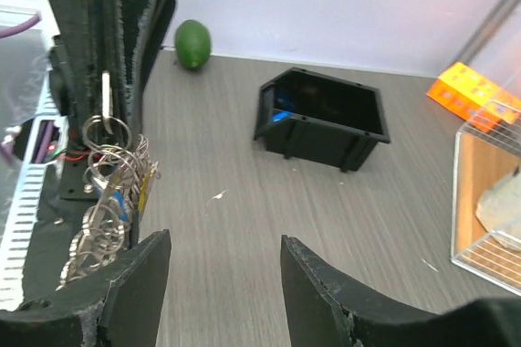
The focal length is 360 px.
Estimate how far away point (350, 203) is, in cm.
50.1
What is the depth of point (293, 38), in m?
0.72
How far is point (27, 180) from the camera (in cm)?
42.2
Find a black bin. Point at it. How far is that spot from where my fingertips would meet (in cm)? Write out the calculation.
Where the fingertips would meet: at (223, 242), depth: about 14.9 cm
Black bin: at (331, 110), depth: about 57.7 cm
Forward = object depth - fingertip depth = 57.7 - 14.9 = 42.8 cm
Right of the fingertips: about 16.7 cm
Down from the fingertips: about -16.1 cm
Total distance = sqrt(forward^2 + right^2 + down^2) = sqrt(42.8^2 + 16.7^2 + (-16.1)^2) = 48.7 cm
